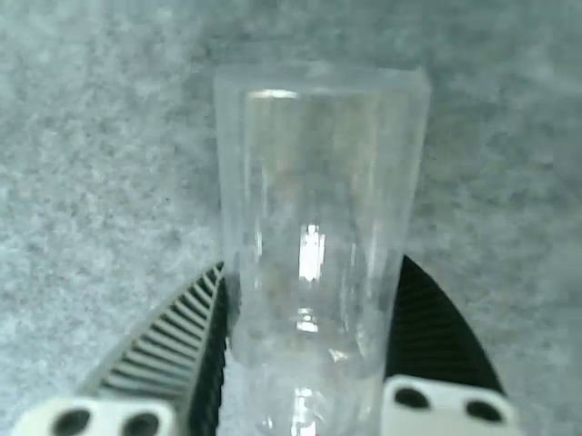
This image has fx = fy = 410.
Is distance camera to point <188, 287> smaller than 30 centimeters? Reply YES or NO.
YES
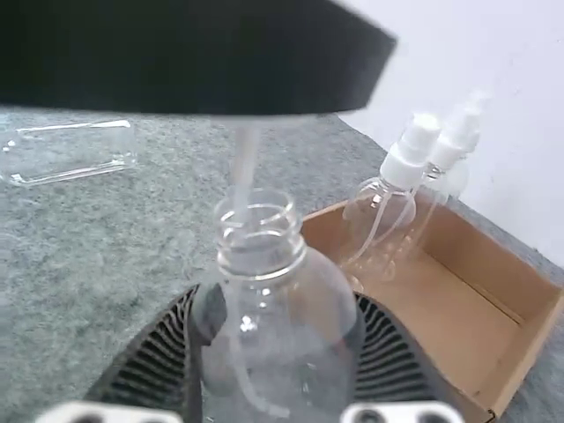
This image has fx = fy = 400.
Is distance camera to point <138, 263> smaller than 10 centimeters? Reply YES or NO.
NO
